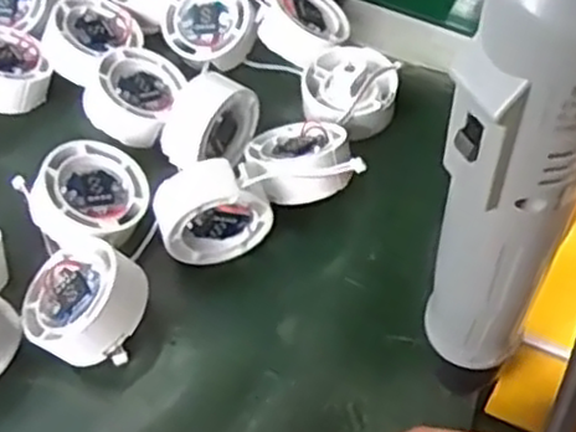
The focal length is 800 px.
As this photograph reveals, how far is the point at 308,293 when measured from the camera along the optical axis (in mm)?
401

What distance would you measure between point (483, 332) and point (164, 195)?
186 mm

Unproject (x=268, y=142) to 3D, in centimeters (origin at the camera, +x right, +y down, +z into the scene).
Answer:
(-1.0, -4.0, 43.2)

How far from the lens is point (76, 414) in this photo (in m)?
0.375

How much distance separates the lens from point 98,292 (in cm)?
36.3

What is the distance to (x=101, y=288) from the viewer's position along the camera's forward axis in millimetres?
360

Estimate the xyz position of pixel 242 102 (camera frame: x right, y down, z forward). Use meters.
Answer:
(-0.024, -0.061, 0.434)

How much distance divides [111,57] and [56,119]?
66 mm

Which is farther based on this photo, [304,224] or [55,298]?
[304,224]

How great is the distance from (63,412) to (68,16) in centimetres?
23.3

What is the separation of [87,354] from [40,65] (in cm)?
19.8

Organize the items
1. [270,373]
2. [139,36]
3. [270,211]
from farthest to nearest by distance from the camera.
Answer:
[139,36] → [270,211] → [270,373]

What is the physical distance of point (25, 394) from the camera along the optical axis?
0.379m

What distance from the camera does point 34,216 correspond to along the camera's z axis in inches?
16.20

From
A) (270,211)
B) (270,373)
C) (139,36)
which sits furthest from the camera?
(139,36)

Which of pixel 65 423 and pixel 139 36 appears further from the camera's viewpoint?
pixel 139 36

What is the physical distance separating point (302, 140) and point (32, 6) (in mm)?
201

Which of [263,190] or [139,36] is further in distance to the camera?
[139,36]

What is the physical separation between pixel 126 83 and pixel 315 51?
11.1 cm

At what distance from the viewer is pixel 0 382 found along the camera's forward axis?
0.383 m

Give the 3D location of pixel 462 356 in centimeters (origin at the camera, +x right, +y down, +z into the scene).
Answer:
(5.9, 4.8, 27.1)

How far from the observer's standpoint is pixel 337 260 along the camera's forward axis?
0.413 metres

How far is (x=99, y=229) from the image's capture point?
0.402 meters
